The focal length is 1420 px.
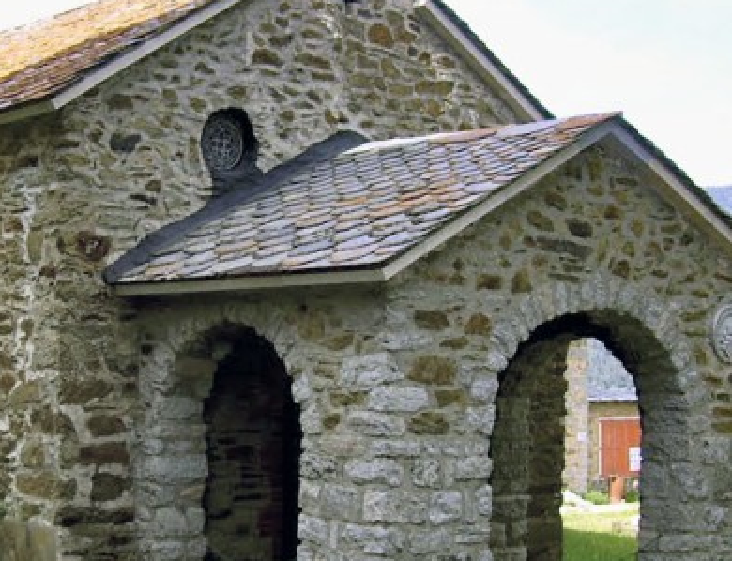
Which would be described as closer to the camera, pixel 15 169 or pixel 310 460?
pixel 310 460

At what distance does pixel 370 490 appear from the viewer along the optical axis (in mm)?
10291

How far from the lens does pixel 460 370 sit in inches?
414

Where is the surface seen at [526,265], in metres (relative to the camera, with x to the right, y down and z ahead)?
(1.23, -0.12, 11.02)

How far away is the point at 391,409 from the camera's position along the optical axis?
1021 cm

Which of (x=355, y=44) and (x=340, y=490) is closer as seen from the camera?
(x=340, y=490)

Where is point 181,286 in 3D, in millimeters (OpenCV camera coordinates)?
(-1485, 45, 11364)

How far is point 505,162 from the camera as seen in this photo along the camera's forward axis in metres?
10.9

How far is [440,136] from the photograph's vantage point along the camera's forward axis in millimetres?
12562

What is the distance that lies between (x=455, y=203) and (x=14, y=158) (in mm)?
4608

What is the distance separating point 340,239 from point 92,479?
3.42 m

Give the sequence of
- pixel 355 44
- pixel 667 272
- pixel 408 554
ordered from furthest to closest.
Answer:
pixel 355 44, pixel 667 272, pixel 408 554

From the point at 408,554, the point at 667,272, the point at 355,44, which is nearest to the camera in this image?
the point at 408,554

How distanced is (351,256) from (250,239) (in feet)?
5.37

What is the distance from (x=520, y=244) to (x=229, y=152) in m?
3.56

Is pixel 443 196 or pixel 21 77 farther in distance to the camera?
pixel 21 77

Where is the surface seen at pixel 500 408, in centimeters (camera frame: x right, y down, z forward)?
(138, 131, 1487)

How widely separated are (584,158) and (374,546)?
11.7 feet

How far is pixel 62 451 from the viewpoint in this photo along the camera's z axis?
12.1 m

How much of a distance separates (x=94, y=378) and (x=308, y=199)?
2.43m

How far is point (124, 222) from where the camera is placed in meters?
12.4

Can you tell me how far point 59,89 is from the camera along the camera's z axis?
11.6 meters

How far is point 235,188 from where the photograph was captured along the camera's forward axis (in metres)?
13.2
